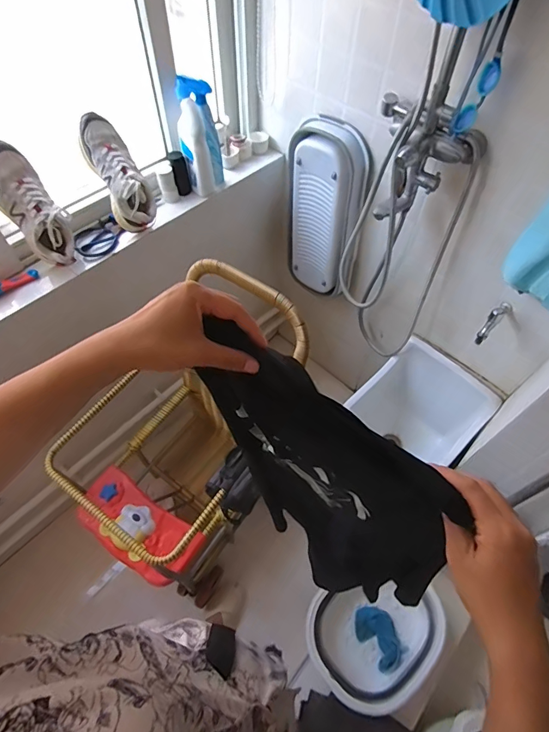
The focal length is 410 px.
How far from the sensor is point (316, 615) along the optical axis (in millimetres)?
1166

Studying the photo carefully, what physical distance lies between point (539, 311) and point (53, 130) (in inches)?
50.33

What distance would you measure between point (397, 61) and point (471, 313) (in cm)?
60.8

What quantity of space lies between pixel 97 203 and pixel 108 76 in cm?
33.6

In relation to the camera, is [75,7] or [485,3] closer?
[485,3]

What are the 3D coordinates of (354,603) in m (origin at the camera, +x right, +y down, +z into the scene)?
(0.227, 0.674, 1.184)

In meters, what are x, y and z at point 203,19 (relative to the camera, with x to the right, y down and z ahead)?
(-0.169, -0.829, 0.978)

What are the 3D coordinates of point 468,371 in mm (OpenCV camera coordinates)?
(552, 15, 1174)

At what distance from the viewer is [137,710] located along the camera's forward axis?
0.857ft

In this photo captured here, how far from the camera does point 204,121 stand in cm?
95.3

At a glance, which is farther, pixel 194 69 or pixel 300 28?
pixel 194 69

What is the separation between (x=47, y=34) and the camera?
860 mm

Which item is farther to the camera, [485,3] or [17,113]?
[17,113]

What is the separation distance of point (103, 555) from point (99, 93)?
1.48m

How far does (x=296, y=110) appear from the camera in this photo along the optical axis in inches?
41.49

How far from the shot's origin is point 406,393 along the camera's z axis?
127.8cm

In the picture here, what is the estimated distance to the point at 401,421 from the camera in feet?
4.29

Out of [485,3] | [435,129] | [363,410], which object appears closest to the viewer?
[485,3]

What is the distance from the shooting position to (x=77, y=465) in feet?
4.11

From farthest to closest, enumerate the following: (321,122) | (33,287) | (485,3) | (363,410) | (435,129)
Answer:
(363,410) > (321,122) > (33,287) > (435,129) > (485,3)

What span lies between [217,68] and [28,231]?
65.2cm

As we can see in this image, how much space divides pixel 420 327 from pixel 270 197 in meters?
0.60

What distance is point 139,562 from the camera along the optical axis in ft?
3.06
